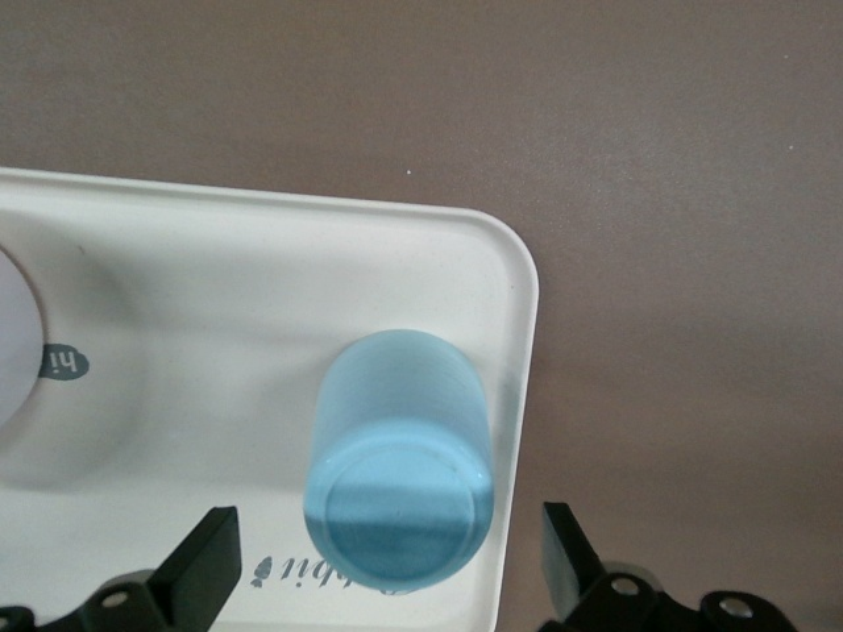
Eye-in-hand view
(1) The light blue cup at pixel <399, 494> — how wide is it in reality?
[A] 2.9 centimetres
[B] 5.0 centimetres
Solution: [B]
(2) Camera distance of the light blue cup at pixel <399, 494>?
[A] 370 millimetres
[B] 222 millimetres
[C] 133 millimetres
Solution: [C]
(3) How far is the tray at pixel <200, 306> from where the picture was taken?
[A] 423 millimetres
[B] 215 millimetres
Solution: [B]
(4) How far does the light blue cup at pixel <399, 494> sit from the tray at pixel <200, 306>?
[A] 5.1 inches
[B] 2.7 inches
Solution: [A]
